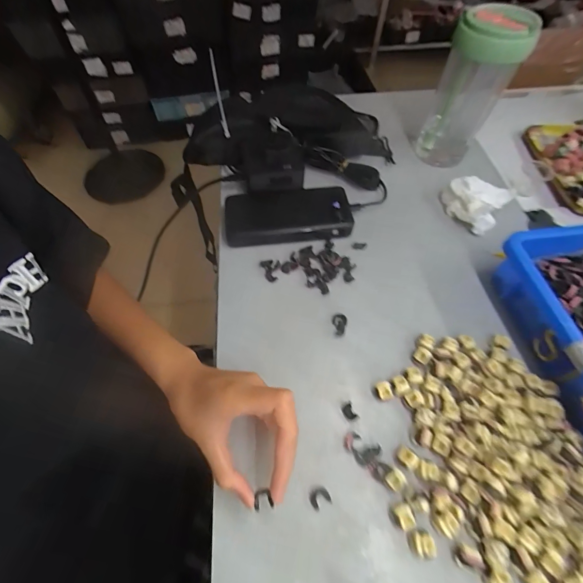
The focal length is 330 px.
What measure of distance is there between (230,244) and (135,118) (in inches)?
63.23

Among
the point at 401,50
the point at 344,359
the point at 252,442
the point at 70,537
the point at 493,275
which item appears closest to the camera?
the point at 252,442

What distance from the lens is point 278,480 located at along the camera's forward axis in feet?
0.794

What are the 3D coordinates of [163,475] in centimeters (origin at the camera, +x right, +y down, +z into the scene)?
(-20.6, 29.1, 51.9)

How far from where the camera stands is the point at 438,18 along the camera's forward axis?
6.728ft

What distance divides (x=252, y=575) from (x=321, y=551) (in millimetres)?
54

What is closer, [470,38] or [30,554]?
[470,38]

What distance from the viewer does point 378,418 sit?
0.308m

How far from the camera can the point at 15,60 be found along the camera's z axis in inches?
52.77

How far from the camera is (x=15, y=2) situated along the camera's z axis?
122.5 cm

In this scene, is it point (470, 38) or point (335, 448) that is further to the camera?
point (470, 38)

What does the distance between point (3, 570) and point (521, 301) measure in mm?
685

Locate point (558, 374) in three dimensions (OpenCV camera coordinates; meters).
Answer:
(0.244, 0.075, 0.324)

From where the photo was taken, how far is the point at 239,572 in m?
0.251

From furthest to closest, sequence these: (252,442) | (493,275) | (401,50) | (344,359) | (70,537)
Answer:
1. (401,50)
2. (70,537)
3. (493,275)
4. (344,359)
5. (252,442)

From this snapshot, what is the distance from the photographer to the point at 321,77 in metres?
1.570

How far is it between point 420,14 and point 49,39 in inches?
80.77

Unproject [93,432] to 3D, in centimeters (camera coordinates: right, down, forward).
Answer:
(-32.5, 22.8, 52.1)

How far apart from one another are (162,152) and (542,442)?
1851mm

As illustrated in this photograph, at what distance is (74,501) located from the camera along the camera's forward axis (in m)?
0.471

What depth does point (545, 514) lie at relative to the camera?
257 mm

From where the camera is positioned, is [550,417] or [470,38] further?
[470,38]

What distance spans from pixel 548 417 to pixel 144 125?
6.298 ft
